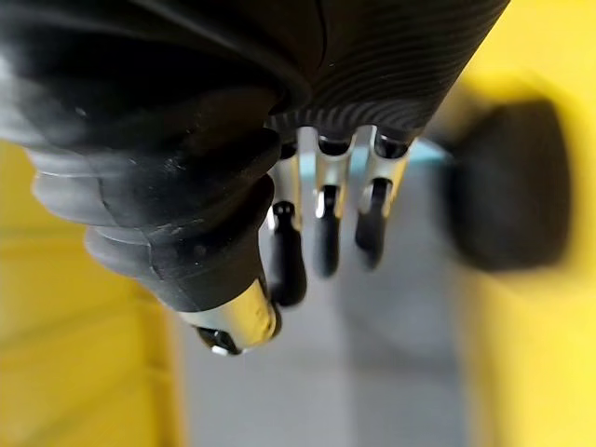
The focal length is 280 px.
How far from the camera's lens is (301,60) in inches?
2.38

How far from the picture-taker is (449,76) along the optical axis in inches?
3.17

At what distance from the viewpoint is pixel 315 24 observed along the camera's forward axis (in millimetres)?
57

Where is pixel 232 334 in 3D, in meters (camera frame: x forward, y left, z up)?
(0.093, 0.020, -0.032)

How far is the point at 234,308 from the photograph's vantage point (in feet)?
0.289

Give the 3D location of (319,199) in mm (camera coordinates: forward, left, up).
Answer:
(161, -16, 21)

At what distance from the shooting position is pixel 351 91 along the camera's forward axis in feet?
0.265

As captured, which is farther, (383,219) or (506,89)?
(506,89)

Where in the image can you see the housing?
(507,186)

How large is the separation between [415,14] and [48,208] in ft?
0.290

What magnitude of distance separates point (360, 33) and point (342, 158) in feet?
0.245

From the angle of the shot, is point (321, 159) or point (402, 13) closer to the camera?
point (402, 13)

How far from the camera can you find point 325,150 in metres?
0.132

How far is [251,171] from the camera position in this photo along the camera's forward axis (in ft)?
0.208

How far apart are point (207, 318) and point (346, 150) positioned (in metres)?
0.095

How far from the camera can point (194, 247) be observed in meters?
0.068

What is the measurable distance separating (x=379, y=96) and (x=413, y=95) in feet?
0.034

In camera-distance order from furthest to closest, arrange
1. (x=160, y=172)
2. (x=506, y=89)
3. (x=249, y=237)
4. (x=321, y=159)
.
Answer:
(x=506, y=89) → (x=321, y=159) → (x=249, y=237) → (x=160, y=172)
